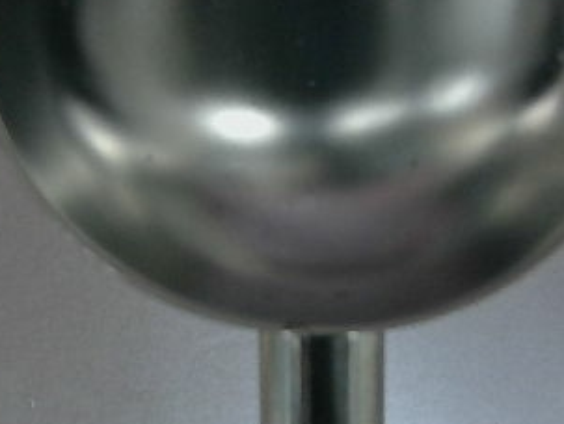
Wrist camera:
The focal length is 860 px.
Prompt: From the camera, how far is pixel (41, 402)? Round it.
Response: 0.36 m

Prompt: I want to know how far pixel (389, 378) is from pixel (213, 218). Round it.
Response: 0.26 m

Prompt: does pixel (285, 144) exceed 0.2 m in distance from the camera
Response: no

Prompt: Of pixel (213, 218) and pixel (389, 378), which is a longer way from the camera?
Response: pixel (389, 378)

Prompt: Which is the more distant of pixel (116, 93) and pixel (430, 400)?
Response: pixel (430, 400)

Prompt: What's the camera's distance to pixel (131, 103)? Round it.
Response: 0.12 m

